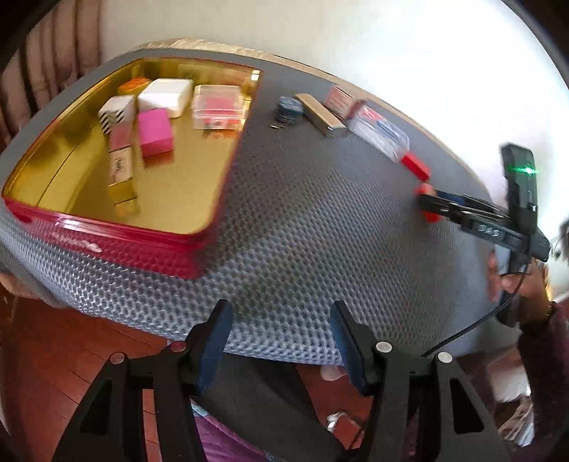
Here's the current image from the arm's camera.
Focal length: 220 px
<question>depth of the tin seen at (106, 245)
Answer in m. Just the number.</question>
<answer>0.100</answer>
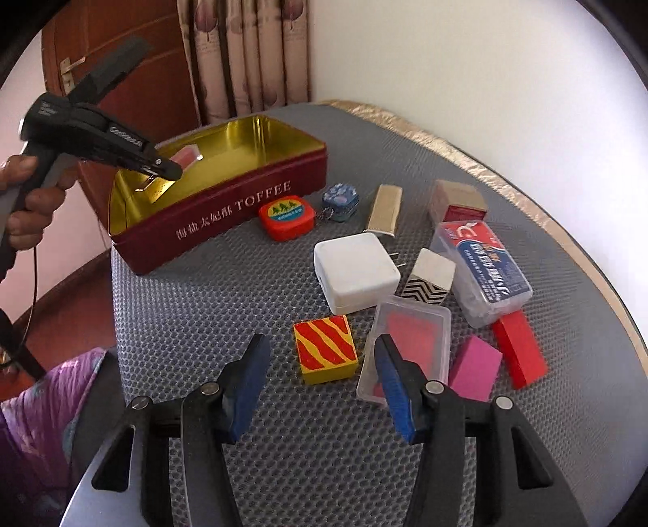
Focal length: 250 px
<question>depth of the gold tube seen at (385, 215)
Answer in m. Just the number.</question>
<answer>0.233</answer>
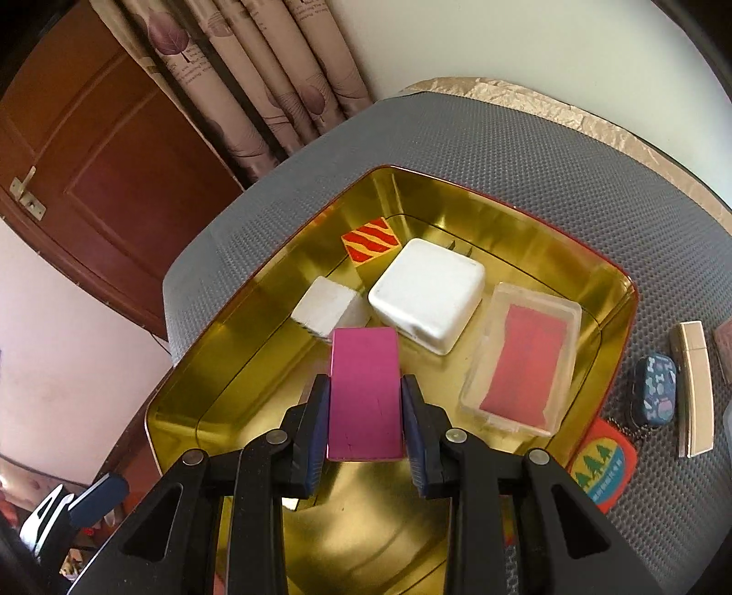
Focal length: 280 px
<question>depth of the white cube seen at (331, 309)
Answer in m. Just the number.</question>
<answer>0.154</answer>
